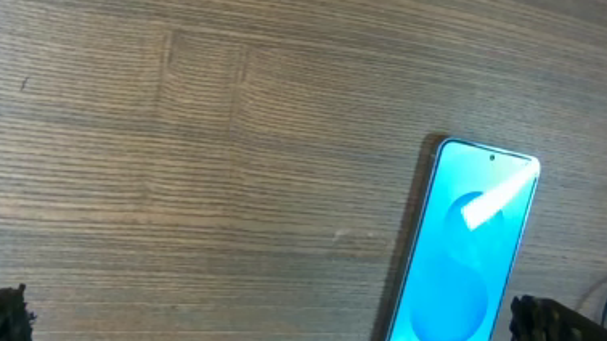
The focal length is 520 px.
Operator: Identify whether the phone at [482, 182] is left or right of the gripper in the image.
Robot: Pretty sure it's right.
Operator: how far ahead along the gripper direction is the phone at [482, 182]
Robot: Approximately 18 cm.
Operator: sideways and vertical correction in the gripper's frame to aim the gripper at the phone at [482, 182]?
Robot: You'd move 11 cm to the right and 8 cm down.
